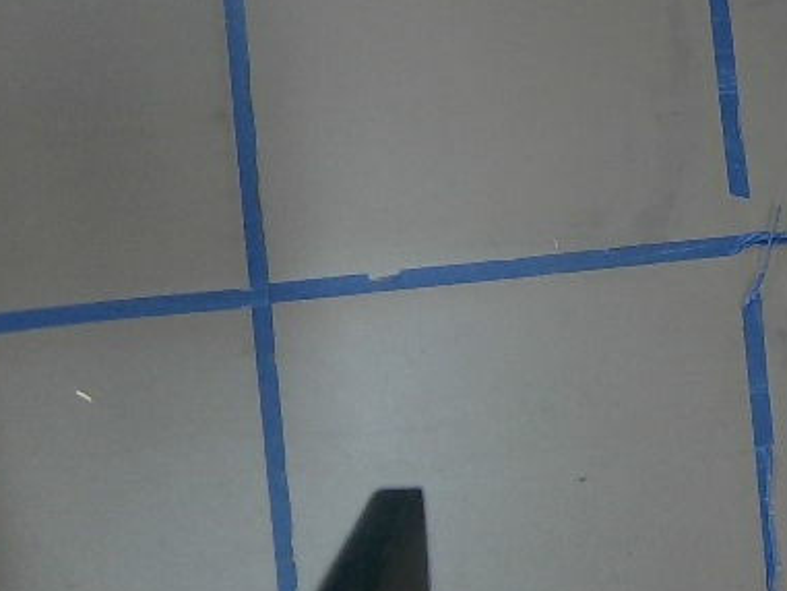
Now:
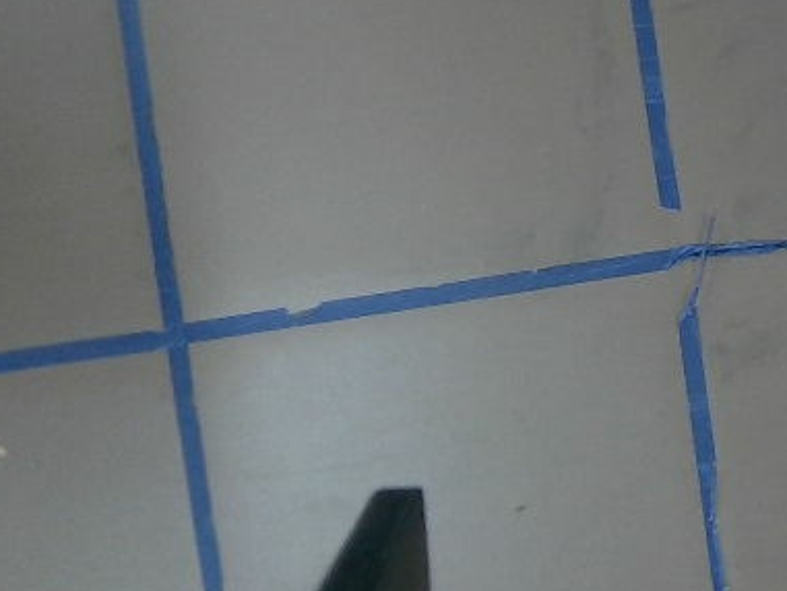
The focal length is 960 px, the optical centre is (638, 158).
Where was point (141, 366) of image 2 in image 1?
[225, 323]
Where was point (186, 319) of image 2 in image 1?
[272, 279]
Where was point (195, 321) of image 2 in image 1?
[280, 282]
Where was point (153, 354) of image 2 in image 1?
[238, 311]
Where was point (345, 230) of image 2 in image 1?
[427, 202]
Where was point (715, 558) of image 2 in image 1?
[768, 539]
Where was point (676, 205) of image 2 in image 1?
[745, 194]
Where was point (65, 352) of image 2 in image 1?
[154, 307]
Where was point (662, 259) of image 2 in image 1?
[728, 244]
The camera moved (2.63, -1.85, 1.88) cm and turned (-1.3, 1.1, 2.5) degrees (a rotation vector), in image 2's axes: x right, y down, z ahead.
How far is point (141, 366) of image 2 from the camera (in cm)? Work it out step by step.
Match in image 1: (225, 323)
Lens distortion: small
Corrected for the turn = (225, 323) rotated by (1.3, -1.1, -2.5) degrees = (212, 320)
Disparity in x = 212 - 141 = 71 px
Pixels from centre = 212 - 638 = -426 px
Depth = (focal length * move right - pixels from centre * move ahead) / disparity = (960 * 2.63 - (-426) * 1.88) / 71 = (2524.8 - (-800.88)) / 71 = 3325.68 / 71 = 46.8 cm
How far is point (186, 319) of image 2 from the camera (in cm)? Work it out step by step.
Match in image 1: (272, 279)
Lens distortion: small
Corrected for the turn = (272, 279) rotated by (1.3, -1.1, -2.5) degrees = (257, 274)
Disparity in x = 257 - 186 = 71 px
Pixels from centre = 257 - 638 = -381 px
Depth = (focal length * move right - pixels from centre * move ahead) / disparity = (960 * 2.63 - (-381) * 1.88) / 71 = (2524.8 - (-716.28)) / 71 = 3241.08 / 71 = 45.6 cm
